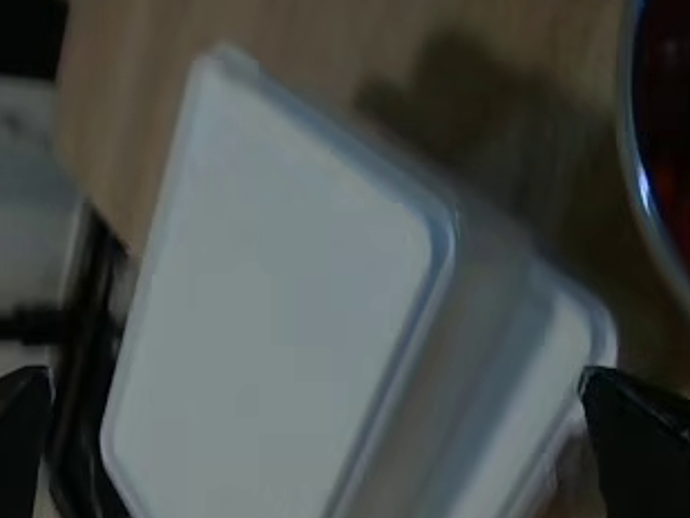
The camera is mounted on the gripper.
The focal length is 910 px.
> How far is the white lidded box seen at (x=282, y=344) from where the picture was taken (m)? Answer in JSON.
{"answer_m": 0.314}
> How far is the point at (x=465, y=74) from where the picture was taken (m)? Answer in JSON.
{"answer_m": 0.384}
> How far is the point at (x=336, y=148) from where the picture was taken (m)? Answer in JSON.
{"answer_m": 0.295}
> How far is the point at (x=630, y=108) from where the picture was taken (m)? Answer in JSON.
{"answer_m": 0.233}
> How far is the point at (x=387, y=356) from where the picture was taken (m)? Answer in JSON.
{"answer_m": 0.274}
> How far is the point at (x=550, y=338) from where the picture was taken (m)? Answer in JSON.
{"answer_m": 0.296}
